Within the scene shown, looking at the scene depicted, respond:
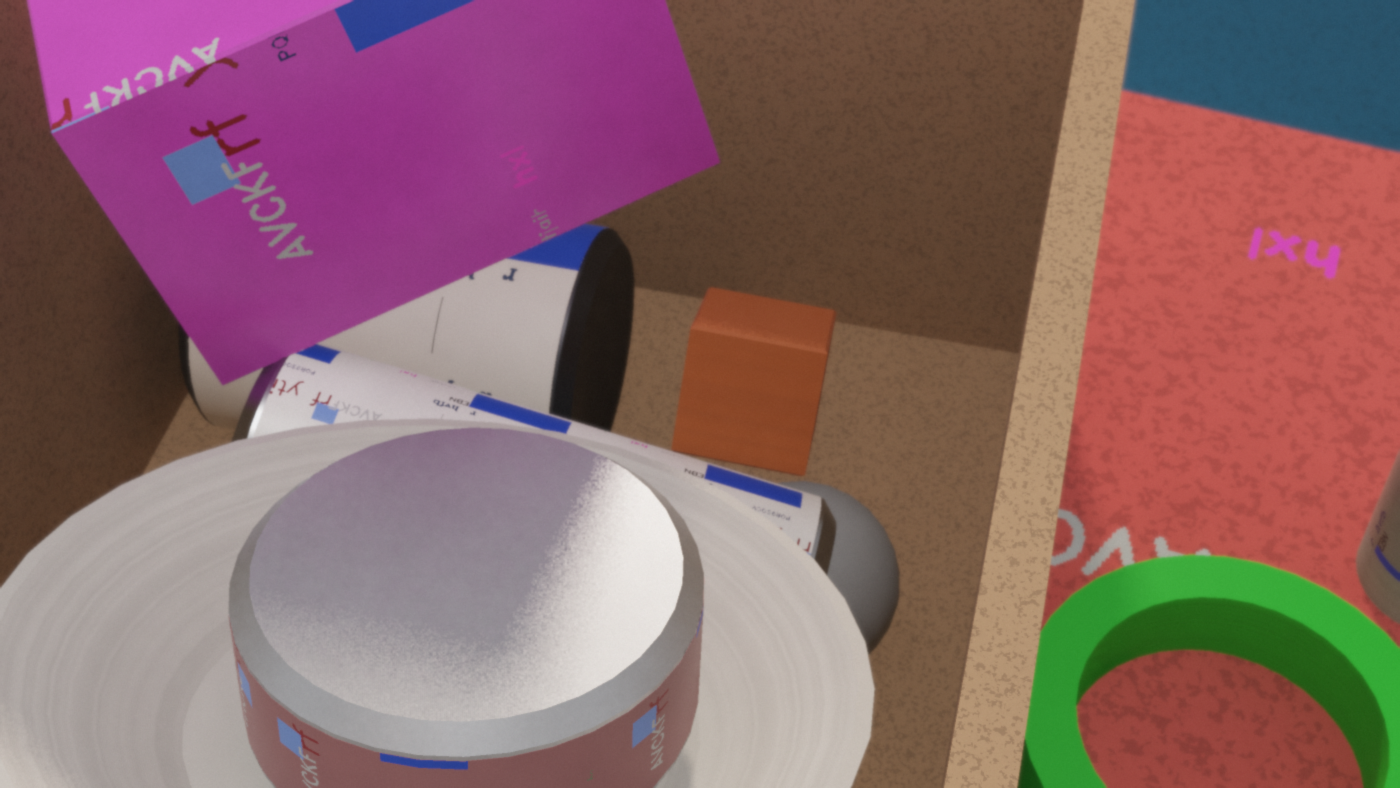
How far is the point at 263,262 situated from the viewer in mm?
417

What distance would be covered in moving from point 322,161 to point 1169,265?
31.5 cm

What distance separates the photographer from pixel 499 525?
35.8 cm

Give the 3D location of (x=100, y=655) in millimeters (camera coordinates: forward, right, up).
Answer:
(366, -112, -49)

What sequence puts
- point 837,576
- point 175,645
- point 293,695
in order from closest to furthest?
point 293,695
point 175,645
point 837,576

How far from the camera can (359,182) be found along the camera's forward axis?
41.2 centimetres

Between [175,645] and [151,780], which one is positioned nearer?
[151,780]

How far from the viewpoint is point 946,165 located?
0.55m

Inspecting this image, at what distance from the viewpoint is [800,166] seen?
55.8 cm

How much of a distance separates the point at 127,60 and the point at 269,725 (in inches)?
5.50

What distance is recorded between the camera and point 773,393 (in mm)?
444

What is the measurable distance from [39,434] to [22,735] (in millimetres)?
176

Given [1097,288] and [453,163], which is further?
[1097,288]

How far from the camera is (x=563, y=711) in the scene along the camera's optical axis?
1.061ft

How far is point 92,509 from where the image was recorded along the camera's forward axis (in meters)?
0.39

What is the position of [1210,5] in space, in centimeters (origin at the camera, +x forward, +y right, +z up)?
(225.8, 59.0, 44.9)

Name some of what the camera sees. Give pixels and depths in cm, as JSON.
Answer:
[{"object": "can", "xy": [469, 620], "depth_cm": 33.8}]

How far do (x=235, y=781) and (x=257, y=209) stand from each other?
122mm
